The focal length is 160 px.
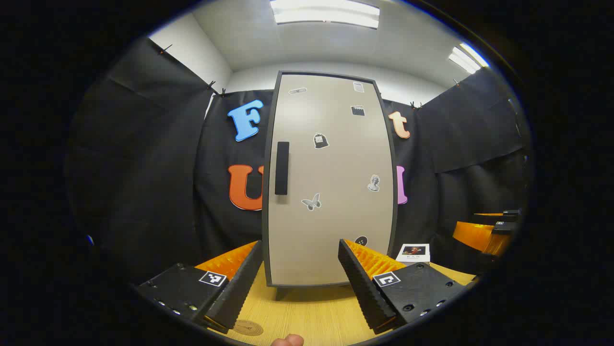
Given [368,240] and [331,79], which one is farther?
[331,79]

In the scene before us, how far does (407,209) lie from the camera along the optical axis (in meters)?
0.868

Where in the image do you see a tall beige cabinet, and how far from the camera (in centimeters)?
(330, 183), 40.4 centimeters

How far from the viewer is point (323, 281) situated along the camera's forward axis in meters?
0.350

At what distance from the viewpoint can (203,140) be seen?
0.830 metres

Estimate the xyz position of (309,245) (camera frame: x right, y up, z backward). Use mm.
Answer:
(8, -221, -373)

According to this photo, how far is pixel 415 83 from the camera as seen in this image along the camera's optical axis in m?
1.300

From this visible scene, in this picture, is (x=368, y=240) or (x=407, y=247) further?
(x=407, y=247)

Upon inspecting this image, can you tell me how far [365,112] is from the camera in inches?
17.76

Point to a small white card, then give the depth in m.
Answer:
(414,251), 0.507 m

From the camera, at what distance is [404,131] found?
97.8 cm

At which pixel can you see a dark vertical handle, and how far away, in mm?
(281, 168), 390 mm

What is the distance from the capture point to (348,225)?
387 millimetres

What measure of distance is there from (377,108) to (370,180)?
299 millimetres

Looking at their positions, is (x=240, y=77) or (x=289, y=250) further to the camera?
(x=240, y=77)

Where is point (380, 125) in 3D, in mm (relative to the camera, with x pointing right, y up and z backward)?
(247, 180, -445)

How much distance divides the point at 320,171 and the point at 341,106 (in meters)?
0.257

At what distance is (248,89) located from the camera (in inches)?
57.71

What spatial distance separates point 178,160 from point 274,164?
2.279 ft

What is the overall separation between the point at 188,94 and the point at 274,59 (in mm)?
1471

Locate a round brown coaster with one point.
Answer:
[248, 328]
